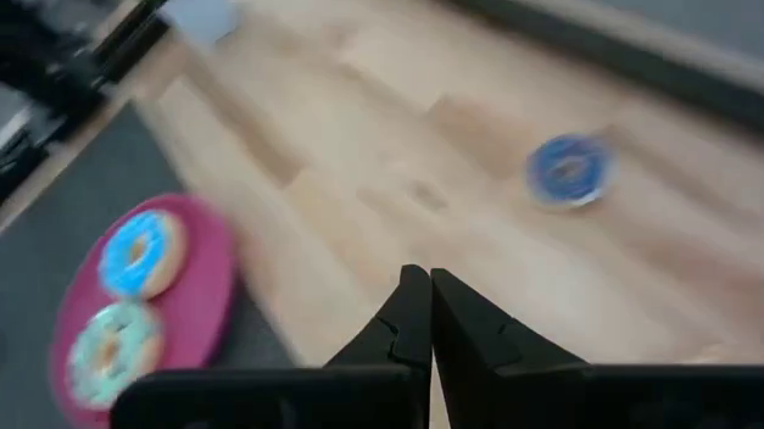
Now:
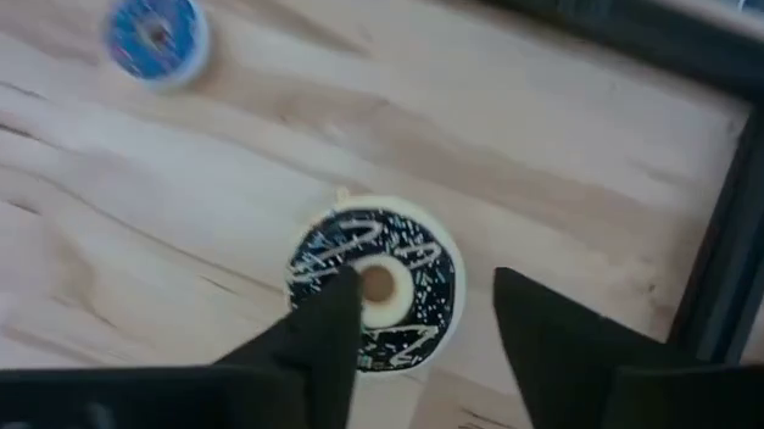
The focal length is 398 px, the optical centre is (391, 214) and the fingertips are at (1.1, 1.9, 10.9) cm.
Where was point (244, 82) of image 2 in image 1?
[622, 220]
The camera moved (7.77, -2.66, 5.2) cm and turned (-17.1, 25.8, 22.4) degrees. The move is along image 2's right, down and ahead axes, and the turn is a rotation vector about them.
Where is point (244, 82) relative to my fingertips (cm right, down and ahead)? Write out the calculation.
Match in image 1: (622, 220)
Lens distortion: small
Corrected for the turn = (622, 220) rotated by (17.1, -25.8, -22.4) degrees = (395, 56)
Shift in x = 395 - 244 = 151 px
Pixels from centre = 395 - 391 = 4 px
Depth = (focal length * move right - pixels from centre * move ahead) / shift = (398 * 7.77 - 4 * 5.2) / 151 = (3092.46 - 20.8) / 151 = 3071.66 / 151 = 20.3 cm
Right of the camera = (x - centre x) * depth / focal length = (244 - 391) * 20.3 / 398 = -7.5 cm
Down from the camera = (y - centre y) * depth / focal length = (82 - 214) * 20.3 / 398 = -6.7 cm
From the fingertips = (right, down, depth) - fingertips = (-7.5, -6.7, 20.3) - (1.1, 1.9, 10.9) = (-8.6, -8.6, 9.4) cm
Between the fingers? no
